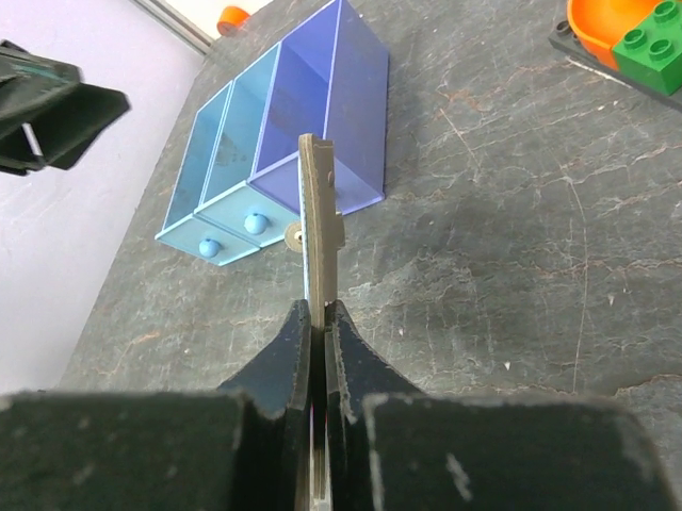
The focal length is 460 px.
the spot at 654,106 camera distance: 0.237 m
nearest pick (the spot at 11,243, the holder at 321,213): The holder at 321,213
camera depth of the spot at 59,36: 0.757 m
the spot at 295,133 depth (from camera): 0.399 m
